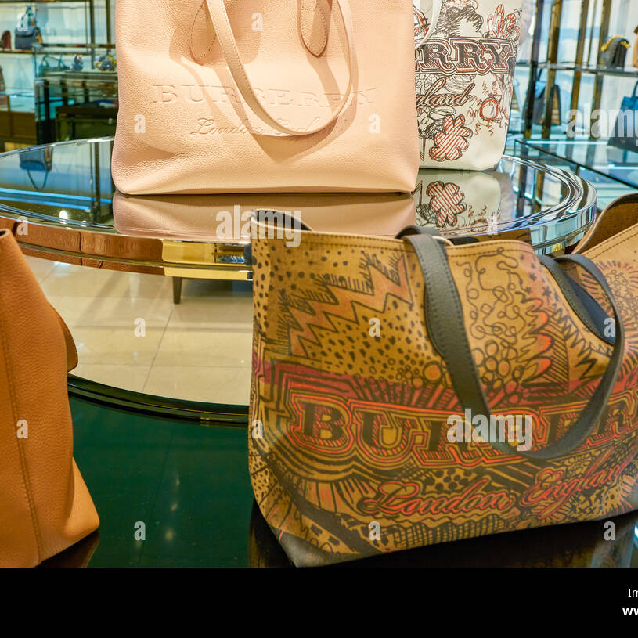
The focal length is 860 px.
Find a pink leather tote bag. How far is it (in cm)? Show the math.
Location: (261, 88)
Edges: (118, 78), (411, 96)
Apparent size = √((411 − 118)² + (96 − 78)²) = 294 px
Real size ≈ 38.1 cm
Distance = focal length × real size / apparent size = 860 × 38.1 / 294 = 111.4 cm
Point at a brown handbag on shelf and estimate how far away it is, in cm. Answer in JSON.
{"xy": [452, 383], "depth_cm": 82.1}
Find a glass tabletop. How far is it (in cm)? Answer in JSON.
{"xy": [218, 220], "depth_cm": 101.5}
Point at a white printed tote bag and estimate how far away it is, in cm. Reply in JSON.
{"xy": [442, 37], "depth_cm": 125.9}
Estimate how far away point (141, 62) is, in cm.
107.8
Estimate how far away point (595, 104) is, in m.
3.616
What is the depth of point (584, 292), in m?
0.894
